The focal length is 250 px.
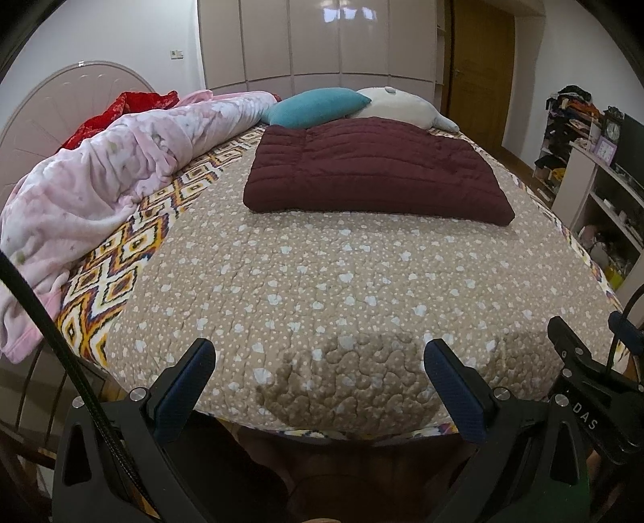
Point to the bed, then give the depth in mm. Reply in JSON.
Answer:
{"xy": [322, 290], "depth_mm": 293}

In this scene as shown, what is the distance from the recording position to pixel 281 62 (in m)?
1.545

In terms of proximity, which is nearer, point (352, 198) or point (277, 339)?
point (277, 339)

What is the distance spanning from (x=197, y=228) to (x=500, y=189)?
58.0 cm

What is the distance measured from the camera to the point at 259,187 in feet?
1.275

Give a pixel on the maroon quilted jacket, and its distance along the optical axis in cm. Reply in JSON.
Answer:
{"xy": [374, 169], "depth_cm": 36.9}

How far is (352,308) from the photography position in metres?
0.271

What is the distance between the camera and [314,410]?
207 mm

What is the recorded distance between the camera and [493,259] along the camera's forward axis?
313mm

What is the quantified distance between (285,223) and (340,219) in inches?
3.52

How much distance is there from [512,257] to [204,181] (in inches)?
27.82

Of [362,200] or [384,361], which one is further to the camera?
[362,200]

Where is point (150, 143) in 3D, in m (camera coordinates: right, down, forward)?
(-0.477, -0.353, 0.507)

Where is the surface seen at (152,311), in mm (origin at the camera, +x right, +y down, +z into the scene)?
(-222, 57, 269)

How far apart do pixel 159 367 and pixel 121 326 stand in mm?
96

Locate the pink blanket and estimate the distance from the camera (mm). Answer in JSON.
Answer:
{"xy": [121, 161], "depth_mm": 446}

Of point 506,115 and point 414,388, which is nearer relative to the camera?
point 414,388

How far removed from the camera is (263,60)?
152.6 cm

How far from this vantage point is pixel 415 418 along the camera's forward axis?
0.193 metres

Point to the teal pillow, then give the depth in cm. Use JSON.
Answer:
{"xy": [318, 105], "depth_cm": 79.4}

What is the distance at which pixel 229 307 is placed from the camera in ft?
0.910
